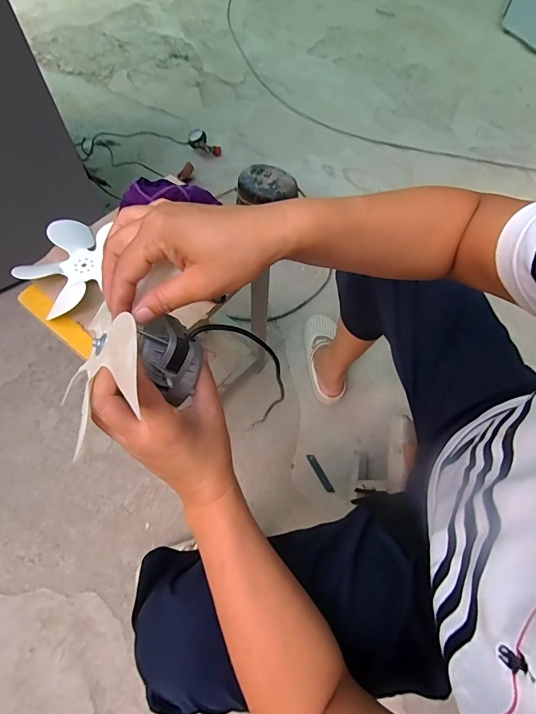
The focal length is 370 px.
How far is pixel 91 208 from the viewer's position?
3.991 ft

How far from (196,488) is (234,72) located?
1.814 meters

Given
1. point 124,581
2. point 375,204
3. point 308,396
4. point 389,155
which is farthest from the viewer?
point 389,155

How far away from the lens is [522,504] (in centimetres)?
24.5

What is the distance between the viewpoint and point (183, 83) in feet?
5.031

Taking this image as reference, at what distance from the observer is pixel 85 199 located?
3.928 feet

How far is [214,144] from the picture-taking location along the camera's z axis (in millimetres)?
1351

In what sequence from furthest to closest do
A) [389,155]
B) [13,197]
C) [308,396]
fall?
[389,155]
[13,197]
[308,396]

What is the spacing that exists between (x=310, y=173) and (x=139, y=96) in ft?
2.544

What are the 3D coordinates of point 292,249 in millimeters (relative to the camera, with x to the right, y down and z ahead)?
(17, -77, 268)

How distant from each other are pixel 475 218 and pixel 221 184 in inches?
46.25

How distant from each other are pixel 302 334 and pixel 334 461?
13.26 inches

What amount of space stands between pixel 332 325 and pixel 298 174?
0.701 meters

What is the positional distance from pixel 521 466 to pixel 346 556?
237mm

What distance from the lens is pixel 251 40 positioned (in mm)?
1637

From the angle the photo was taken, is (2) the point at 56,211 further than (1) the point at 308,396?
Yes

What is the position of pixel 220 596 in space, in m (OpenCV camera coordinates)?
(-0.039, 0.197, 0.307)

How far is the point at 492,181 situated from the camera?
4.200 feet

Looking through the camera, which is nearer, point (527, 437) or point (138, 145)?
point (527, 437)

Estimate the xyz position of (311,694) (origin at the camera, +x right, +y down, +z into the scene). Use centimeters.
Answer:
(3.2, 24.6, 27.2)

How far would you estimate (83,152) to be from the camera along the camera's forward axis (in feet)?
4.062

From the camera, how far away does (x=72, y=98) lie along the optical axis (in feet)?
4.851

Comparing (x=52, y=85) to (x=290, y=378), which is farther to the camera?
(x=52, y=85)
